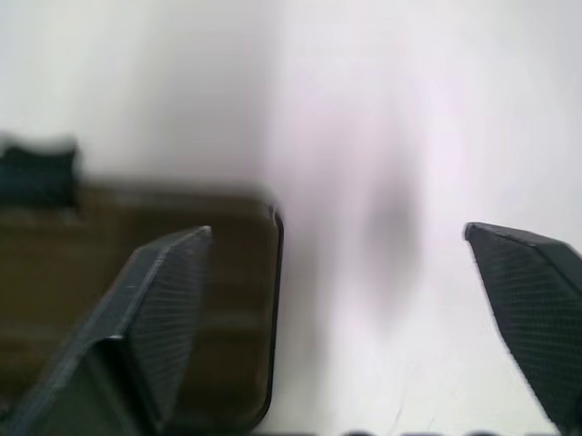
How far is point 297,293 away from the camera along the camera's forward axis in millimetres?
130

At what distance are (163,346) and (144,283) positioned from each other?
1.3 centimetres

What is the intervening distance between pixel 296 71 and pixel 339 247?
3.17 inches

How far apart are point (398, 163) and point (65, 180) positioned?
0.436 ft

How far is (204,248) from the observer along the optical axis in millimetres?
96

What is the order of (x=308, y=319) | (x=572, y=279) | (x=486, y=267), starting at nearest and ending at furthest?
(x=572, y=279) → (x=486, y=267) → (x=308, y=319)

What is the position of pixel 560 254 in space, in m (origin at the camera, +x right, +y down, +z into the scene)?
(0.054, 0.007, 0.069)

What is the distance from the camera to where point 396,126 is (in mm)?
151

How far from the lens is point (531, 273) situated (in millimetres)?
73

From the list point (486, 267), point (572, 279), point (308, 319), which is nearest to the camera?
point (572, 279)

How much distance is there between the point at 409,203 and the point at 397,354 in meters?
0.057

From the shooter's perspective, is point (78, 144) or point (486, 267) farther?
point (78, 144)

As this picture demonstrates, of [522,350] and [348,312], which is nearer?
[522,350]

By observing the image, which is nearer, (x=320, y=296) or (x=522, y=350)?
(x=522, y=350)

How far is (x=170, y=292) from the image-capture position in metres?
0.072

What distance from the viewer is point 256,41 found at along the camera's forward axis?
0.161m

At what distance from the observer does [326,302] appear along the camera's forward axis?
0.130 m

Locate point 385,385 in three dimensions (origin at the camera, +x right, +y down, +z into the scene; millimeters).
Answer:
(34, 58, 123)

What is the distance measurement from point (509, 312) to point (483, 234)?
0.068 ft

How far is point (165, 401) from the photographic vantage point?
0.227 feet

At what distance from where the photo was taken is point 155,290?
6.6 centimetres

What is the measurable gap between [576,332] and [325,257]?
8.2 cm

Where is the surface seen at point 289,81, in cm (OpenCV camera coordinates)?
(0.2, -6.0, 15.7)
